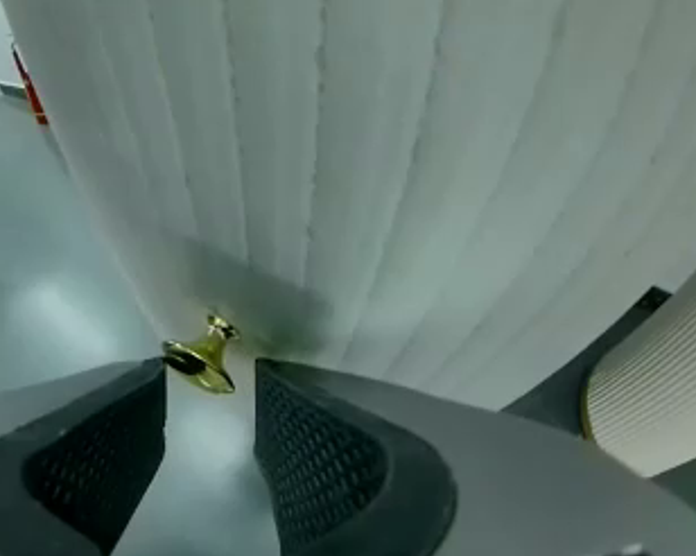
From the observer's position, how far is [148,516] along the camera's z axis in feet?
1.56

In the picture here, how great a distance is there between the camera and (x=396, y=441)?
0.213ft

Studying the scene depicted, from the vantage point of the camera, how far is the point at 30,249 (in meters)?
0.70

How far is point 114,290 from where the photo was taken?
27.61 inches

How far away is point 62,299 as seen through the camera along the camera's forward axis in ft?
2.13

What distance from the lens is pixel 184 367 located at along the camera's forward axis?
0.341 ft

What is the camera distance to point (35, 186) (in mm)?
838

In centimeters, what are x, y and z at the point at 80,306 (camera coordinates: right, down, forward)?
(-61.6, 9.9, 65.5)

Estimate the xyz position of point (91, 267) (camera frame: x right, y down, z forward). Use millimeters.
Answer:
(-646, 1, 719)

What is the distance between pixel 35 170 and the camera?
0.89m

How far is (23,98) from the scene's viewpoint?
1202 mm

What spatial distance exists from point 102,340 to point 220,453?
1.178ft

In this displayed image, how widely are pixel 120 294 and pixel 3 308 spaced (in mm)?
341

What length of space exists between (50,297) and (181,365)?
0.86m

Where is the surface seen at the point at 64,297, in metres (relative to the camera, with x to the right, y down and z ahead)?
(-0.674, 0.082, 0.654)
